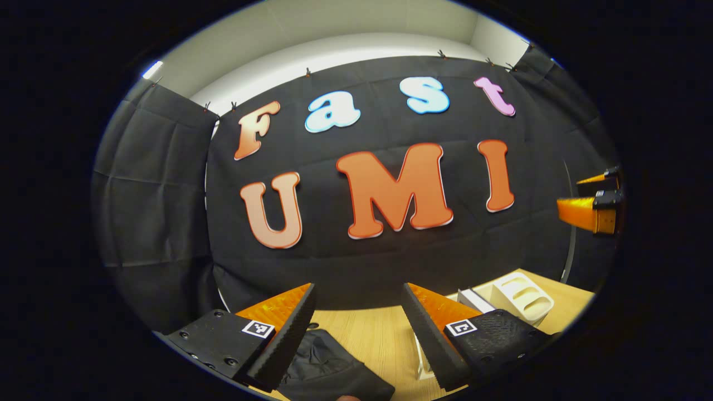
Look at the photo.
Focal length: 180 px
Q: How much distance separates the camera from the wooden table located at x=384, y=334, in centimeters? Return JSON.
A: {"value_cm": 47.7}
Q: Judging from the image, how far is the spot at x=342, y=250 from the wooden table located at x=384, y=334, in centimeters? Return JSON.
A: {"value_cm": 40.4}
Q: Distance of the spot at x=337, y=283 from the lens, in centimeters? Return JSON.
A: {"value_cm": 64.7}
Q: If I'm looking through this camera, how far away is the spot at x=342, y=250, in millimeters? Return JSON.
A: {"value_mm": 629}
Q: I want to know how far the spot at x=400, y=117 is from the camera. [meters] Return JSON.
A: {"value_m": 0.591}
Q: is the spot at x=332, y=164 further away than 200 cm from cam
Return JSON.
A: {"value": false}
